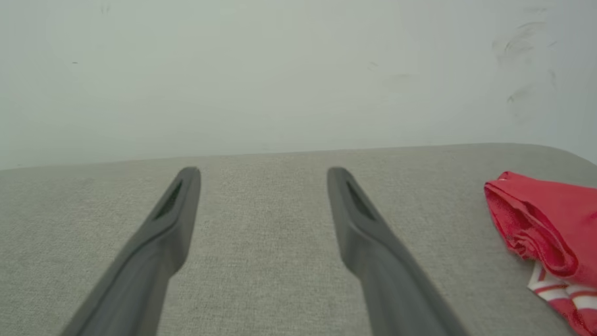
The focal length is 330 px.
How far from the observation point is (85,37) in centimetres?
59.0

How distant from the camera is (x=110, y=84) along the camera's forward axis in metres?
0.630

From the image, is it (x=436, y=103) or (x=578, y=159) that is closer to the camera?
(x=578, y=159)

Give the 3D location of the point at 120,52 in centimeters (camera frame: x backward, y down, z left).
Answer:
(-60.0, -23.3, 35.7)

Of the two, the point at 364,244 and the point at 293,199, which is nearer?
the point at 364,244

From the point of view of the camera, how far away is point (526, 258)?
0.264 meters

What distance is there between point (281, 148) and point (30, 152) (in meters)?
0.631

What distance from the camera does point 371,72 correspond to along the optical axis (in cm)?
60.7

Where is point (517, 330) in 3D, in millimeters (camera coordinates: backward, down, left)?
(-227, 107, -144)

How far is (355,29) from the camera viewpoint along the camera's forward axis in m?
0.574

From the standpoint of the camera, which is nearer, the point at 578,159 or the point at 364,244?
the point at 364,244

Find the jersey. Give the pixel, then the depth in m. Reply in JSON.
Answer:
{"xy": [584, 248], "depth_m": 0.242}

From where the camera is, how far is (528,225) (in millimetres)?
285

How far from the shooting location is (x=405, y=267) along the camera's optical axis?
0.241 ft

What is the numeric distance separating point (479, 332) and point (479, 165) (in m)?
0.252

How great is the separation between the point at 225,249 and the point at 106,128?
55.0 centimetres

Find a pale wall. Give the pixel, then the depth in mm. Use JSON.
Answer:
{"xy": [262, 37], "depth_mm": 582}

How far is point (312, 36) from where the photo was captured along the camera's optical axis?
581mm

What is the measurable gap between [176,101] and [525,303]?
61.9 cm
